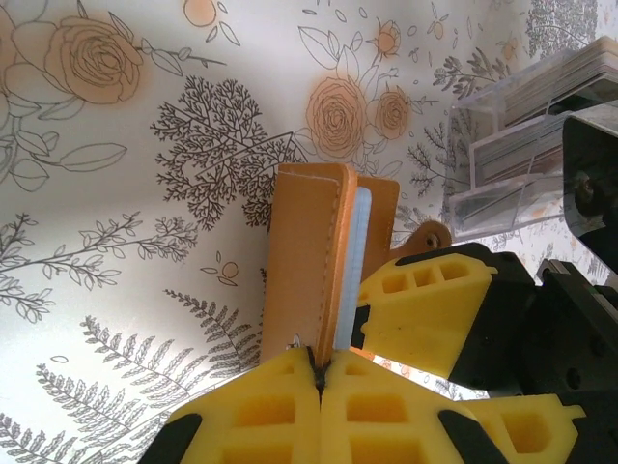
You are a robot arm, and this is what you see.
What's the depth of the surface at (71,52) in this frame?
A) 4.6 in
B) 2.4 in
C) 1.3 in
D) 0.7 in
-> A)
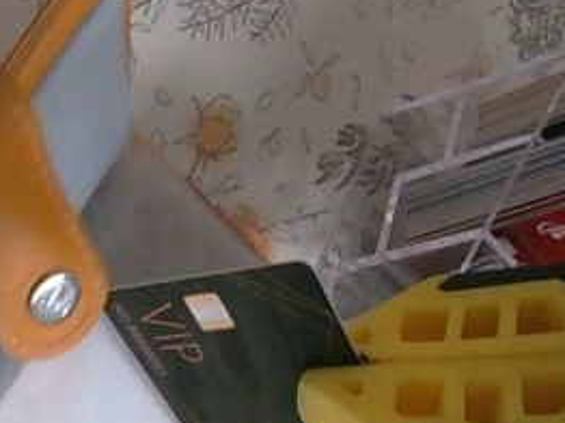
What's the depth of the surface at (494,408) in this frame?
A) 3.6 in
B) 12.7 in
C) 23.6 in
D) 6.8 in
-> D)
